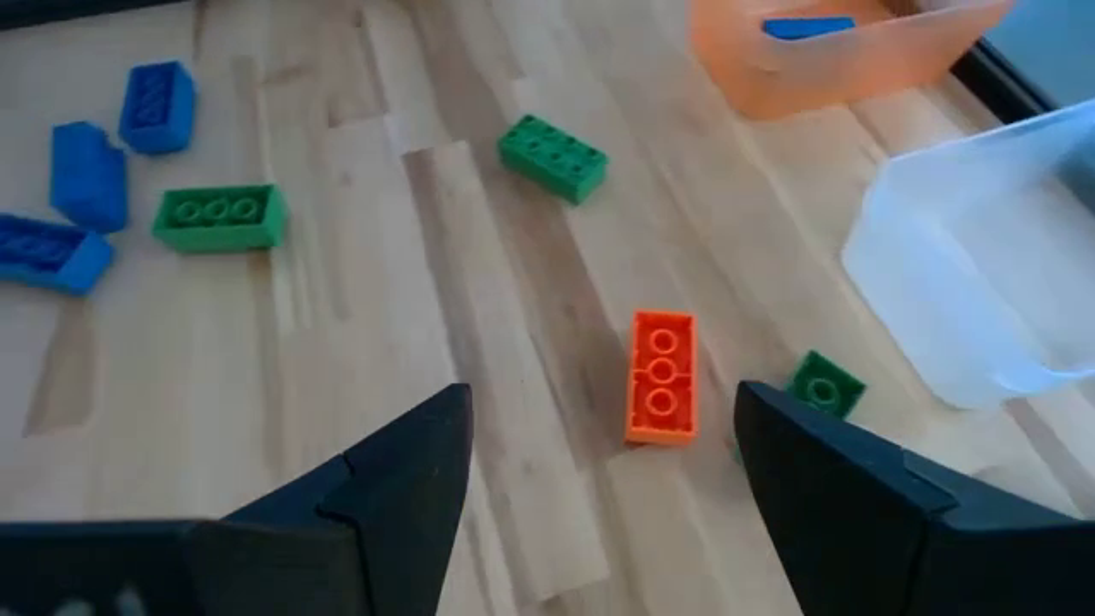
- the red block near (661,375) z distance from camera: 277 mm
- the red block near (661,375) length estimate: 67 mm
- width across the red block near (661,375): 32 mm
